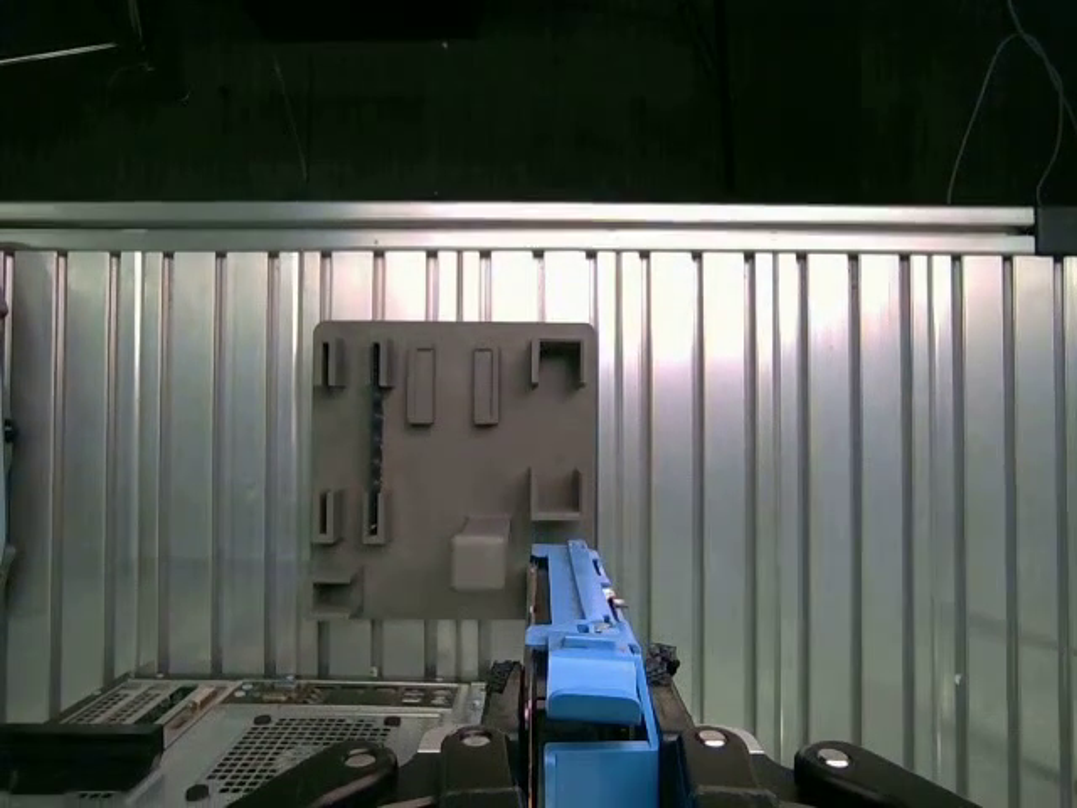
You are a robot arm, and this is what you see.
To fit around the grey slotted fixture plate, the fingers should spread 21 centimeters.
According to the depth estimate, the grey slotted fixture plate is 48 centimeters from the camera.
